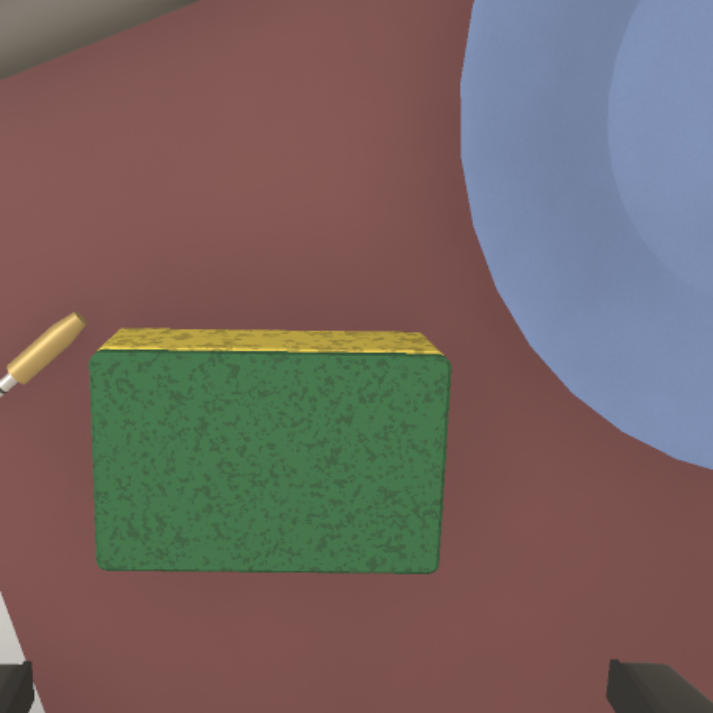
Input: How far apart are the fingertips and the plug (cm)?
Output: 14.6 cm, roughly.
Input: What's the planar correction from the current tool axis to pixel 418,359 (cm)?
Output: The offset is 2.8 cm to the right and 1.8 cm up.
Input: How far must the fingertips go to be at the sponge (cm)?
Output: The gap is 9.9 cm.
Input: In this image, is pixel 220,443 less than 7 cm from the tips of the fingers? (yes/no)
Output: no
